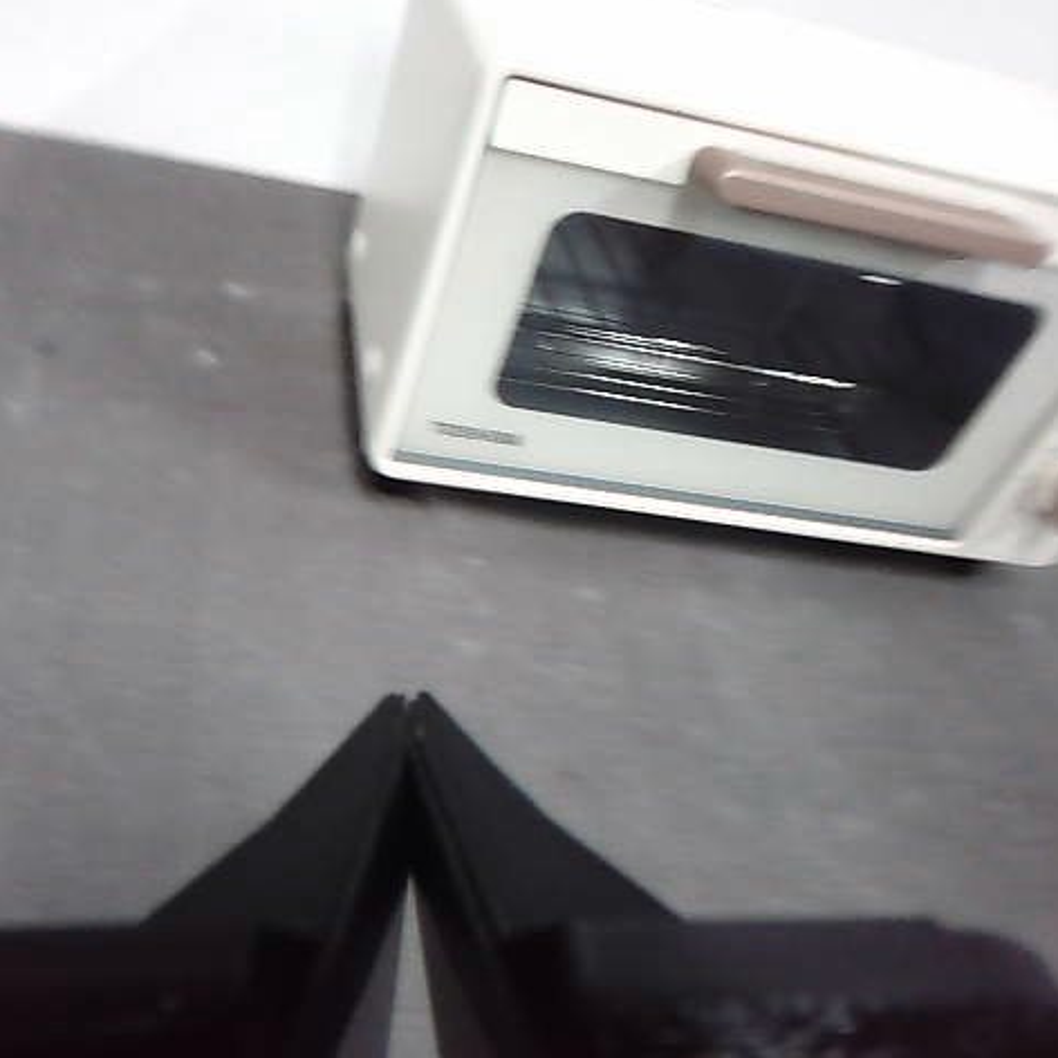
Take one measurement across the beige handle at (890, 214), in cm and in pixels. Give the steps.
Actual size ≈ 13.5 cm
Edge pixels: (694, 169), (1048, 251)
Apparent size = √((1048 - 694)² + (251 - 169)²) = 363 px
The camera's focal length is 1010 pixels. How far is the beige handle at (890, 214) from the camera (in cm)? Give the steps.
Distance from the camera = focal length · actual size / apparent size = 1010 · 13.5 / 363 = 37.6 cm
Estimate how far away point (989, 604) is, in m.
0.531
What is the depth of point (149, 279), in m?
0.571
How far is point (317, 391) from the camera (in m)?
0.530
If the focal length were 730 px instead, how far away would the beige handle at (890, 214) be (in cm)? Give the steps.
Distance from the camera = focal length · actual size / apparent size = 730 · 13.5 / 363 = 27.1 cm
